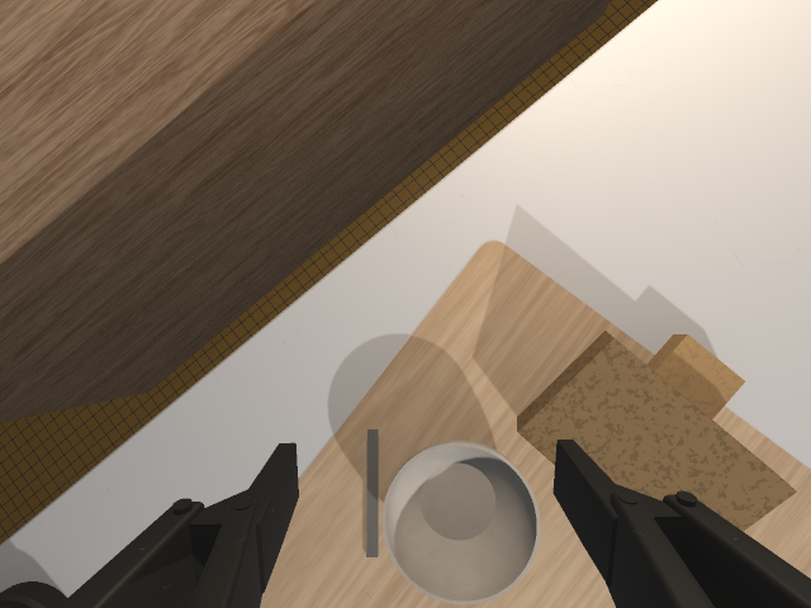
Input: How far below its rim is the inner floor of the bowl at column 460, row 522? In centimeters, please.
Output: 4
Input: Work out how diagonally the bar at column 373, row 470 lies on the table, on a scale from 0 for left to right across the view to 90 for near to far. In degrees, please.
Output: 90
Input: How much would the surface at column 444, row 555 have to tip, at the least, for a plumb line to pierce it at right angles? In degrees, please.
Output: 40
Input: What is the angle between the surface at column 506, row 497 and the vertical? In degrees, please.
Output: 52
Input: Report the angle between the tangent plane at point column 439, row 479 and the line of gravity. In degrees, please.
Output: 90
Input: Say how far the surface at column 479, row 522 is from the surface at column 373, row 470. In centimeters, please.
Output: 9
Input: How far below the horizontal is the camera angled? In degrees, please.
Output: 84
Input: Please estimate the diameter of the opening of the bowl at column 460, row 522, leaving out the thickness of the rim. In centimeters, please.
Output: 10
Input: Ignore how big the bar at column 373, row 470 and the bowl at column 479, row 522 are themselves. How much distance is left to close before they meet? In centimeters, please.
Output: 2
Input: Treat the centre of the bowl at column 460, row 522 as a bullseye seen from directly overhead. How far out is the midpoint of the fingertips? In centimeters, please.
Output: 9
